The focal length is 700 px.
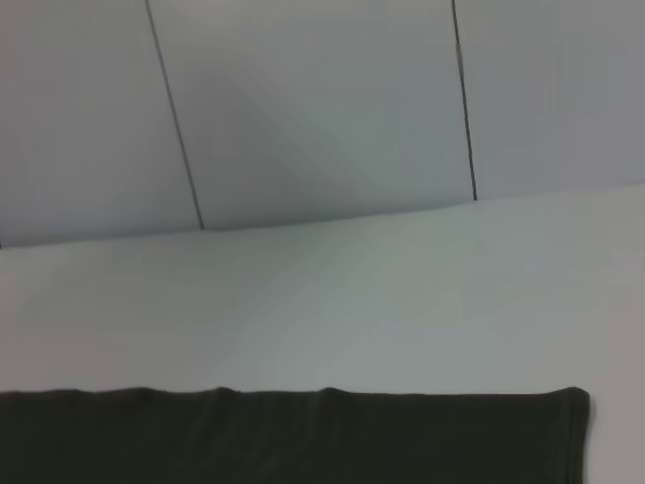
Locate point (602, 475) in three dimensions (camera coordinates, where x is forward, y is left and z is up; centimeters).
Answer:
(36.8, -14.7, -12.2)

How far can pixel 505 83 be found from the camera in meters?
0.830

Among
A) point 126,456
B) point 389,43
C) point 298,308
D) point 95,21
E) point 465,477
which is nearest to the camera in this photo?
point 465,477

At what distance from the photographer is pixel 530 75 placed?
820 millimetres

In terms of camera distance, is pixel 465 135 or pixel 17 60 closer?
pixel 465 135

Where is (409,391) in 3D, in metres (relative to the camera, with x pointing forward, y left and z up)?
(0.482, -0.060, -0.103)

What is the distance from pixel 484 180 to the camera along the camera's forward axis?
883 millimetres

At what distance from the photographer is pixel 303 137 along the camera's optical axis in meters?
0.921

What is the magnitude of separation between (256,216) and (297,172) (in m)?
0.094

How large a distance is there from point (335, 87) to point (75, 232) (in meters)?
0.495

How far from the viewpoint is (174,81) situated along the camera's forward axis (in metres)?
0.957

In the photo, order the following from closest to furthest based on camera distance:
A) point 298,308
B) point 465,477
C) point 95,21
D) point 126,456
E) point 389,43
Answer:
point 465,477 < point 126,456 < point 298,308 < point 389,43 < point 95,21

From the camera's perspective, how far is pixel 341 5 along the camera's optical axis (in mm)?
849

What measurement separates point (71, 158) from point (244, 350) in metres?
0.601

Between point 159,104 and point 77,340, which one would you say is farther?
point 159,104

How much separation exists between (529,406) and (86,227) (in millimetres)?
832

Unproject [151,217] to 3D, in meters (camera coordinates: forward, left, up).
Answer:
(1.044, 0.256, 0.037)

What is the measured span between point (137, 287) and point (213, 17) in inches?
14.23

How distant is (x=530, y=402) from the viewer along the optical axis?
1.446 ft

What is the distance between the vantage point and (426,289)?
0.656 metres

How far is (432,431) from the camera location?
1.410 feet

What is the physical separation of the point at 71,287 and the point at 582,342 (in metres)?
0.618

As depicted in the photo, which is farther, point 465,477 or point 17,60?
point 17,60
